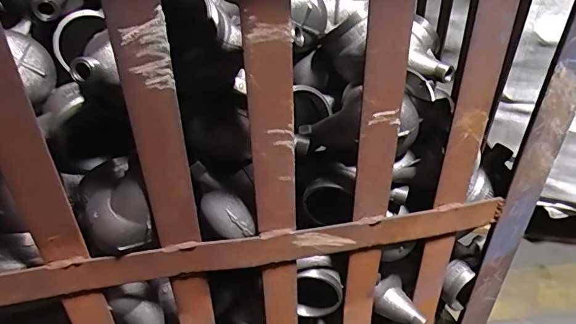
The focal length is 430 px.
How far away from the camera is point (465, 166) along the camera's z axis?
466 mm

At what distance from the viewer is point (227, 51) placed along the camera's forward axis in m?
0.399

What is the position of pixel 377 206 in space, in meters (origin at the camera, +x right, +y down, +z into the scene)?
(0.099, 0.049, 0.472)

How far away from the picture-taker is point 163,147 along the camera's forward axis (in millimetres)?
382

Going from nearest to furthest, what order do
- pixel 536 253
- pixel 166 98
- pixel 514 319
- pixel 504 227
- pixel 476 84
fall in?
pixel 166 98 < pixel 476 84 < pixel 504 227 < pixel 514 319 < pixel 536 253

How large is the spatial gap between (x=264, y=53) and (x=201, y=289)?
0.942 feet

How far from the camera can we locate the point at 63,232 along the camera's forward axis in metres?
0.405

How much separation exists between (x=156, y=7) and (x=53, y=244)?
0.811 ft

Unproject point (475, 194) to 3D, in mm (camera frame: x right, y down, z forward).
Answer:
(227, 40, 521)

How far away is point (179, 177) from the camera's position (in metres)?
0.398

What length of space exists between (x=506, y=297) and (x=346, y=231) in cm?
68.7

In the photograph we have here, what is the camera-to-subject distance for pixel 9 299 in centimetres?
42.0

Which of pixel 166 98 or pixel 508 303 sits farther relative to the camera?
pixel 508 303

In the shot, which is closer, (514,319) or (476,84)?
(476,84)

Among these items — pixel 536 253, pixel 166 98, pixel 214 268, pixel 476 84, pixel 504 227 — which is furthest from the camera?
pixel 536 253

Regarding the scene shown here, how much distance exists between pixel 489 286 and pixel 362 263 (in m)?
0.212

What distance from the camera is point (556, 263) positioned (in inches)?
41.67

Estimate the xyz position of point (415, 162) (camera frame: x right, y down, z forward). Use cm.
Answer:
(14.5, 0.1, 48.8)

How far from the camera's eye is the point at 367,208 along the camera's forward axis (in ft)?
1.545

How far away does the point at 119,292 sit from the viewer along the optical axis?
47.5cm

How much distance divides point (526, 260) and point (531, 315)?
160 millimetres

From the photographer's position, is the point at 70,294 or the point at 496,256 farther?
the point at 496,256

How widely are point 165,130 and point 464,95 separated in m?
0.281
